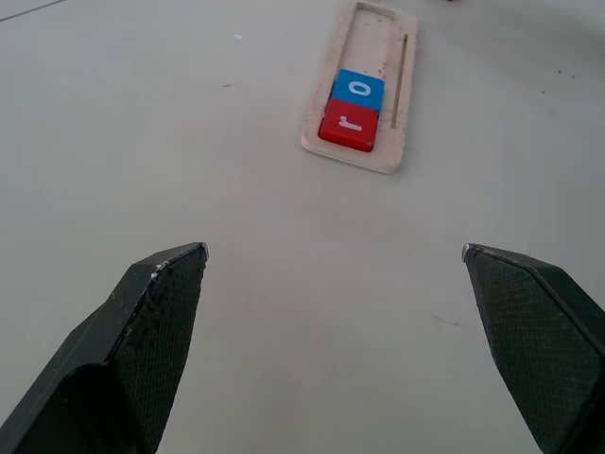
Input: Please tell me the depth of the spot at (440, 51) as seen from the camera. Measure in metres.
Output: 0.28
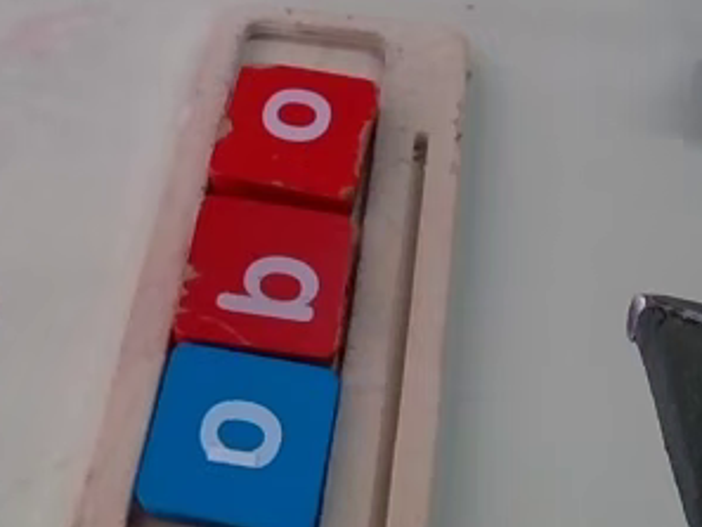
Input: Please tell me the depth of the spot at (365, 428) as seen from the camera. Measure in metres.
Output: 0.17
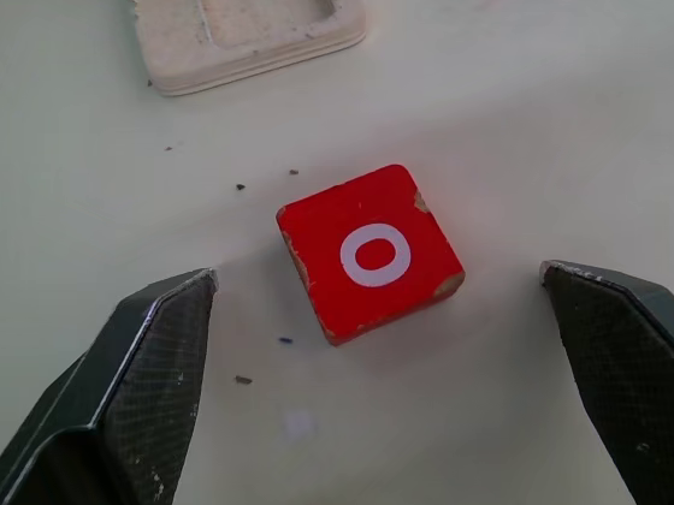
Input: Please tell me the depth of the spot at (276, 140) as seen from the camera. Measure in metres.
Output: 0.12
